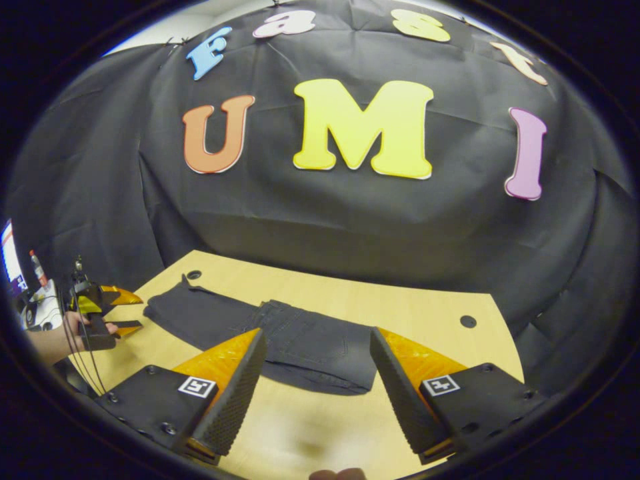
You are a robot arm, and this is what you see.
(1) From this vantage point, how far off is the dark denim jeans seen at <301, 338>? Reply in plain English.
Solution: The camera is 0.40 m from the dark denim jeans seen at <301, 338>.
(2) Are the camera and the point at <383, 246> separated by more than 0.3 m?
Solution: Yes.
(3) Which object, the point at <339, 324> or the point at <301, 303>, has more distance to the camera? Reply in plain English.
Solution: The point at <301, 303> is further away.
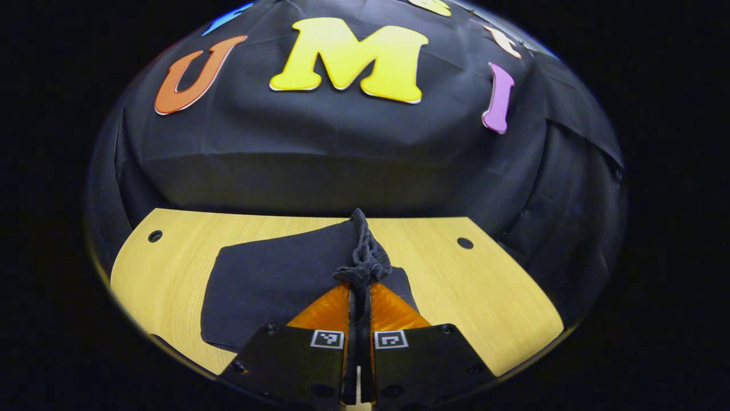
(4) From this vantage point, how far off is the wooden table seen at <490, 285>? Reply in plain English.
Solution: The camera is 0.32 m from the wooden table seen at <490, 285>.
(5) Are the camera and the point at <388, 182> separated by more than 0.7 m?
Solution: No.
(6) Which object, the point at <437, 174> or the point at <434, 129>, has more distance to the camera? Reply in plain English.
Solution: The point at <437, 174> is further away.
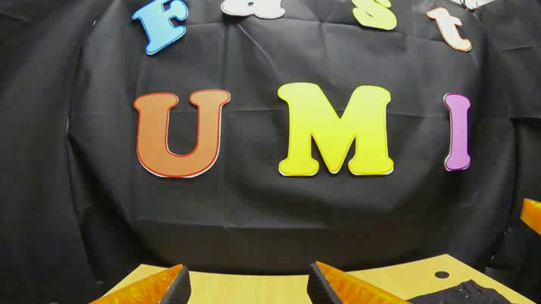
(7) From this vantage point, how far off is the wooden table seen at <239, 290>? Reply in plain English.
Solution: The camera is 0.50 m from the wooden table seen at <239, 290>.
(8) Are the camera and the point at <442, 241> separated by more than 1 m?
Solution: No.
